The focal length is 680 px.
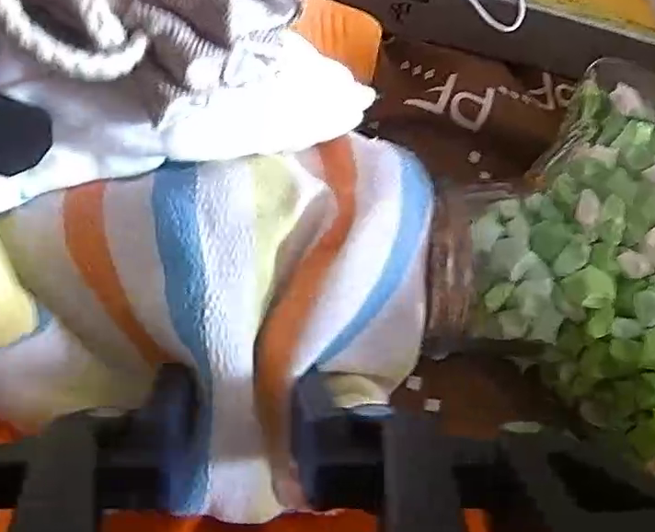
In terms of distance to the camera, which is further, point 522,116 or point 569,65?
point 569,65

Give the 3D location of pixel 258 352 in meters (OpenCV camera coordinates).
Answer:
(-0.013, 0.017, 0.135)

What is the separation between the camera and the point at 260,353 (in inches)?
5.32

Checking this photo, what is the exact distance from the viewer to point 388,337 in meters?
0.146

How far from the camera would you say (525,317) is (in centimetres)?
19.3

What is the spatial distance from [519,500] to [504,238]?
0.127 m

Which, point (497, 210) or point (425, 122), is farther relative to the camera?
point (425, 122)

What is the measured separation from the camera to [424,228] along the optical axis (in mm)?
155

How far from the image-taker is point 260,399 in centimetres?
13.3

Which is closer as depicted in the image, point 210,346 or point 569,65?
point 210,346

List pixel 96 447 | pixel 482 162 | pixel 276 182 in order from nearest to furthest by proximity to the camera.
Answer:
1. pixel 96 447
2. pixel 276 182
3. pixel 482 162

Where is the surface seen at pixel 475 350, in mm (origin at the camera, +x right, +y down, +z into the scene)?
(45, 26, 203)

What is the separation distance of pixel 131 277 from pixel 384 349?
56mm

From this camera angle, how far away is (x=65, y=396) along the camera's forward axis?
13.5 centimetres

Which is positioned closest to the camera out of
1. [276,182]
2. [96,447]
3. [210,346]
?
[96,447]

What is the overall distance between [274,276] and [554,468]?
2.96 inches

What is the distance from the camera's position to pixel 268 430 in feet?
0.440

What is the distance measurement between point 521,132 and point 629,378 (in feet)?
0.385

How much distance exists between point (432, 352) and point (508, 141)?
0.104m

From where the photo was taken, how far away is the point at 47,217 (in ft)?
0.468

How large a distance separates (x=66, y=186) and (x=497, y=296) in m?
0.121

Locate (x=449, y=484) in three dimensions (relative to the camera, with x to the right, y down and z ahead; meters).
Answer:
(0.015, 0.026, 0.079)

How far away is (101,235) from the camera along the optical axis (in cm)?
14.0
